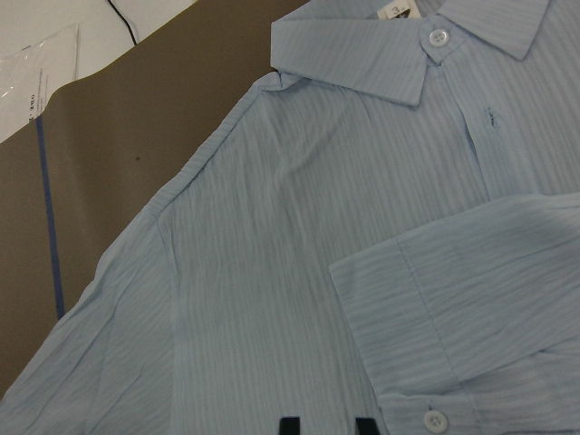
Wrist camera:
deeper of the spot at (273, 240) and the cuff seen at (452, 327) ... the spot at (273, 240)
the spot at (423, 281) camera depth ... 25.2 centimetres
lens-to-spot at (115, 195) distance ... 38.2 centimetres
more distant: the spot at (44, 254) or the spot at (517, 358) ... the spot at (44, 254)
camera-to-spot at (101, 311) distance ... 35.7 centimetres
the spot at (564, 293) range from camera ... 22.0 centimetres
